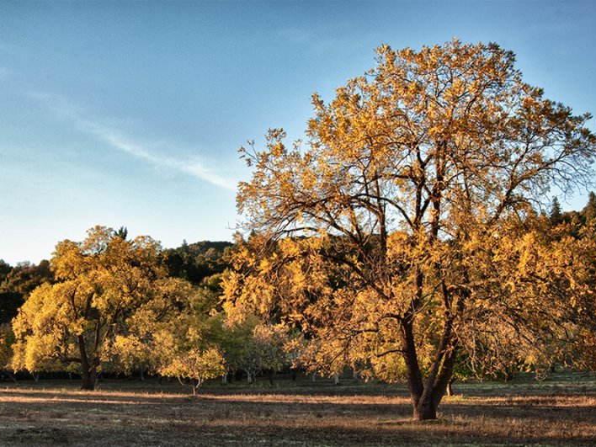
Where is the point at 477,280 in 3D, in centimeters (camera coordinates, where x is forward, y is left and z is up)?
(1997, -626, -199)

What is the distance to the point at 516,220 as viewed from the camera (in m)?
20.3

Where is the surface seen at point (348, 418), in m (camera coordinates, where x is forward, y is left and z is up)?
(27.46, -2.40, -9.36)

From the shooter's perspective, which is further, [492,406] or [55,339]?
[55,339]

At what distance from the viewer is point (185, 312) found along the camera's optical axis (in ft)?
183

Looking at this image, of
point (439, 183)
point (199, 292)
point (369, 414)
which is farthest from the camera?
point (199, 292)

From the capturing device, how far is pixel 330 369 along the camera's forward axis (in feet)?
73.4

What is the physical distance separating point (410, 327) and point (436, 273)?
7.90ft

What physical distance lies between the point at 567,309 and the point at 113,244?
136ft

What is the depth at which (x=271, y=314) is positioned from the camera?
23.8 m

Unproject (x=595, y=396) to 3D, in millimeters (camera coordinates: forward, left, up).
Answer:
(46164, -23957, -13893)

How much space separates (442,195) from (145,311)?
126ft

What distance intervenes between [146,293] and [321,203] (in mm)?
36481

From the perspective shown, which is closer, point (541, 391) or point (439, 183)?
point (439, 183)

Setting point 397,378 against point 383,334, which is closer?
point 383,334

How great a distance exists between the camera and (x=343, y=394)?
57.8 metres

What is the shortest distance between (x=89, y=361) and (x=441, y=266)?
153 ft

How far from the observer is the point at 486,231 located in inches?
746

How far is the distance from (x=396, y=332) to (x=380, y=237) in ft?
13.1

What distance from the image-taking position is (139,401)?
39343 millimetres

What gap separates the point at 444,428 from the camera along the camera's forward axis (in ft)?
67.7

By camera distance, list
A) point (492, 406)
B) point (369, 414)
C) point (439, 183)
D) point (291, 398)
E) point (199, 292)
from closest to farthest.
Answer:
point (439, 183) < point (369, 414) < point (492, 406) < point (291, 398) < point (199, 292)

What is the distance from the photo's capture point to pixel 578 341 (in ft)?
64.4
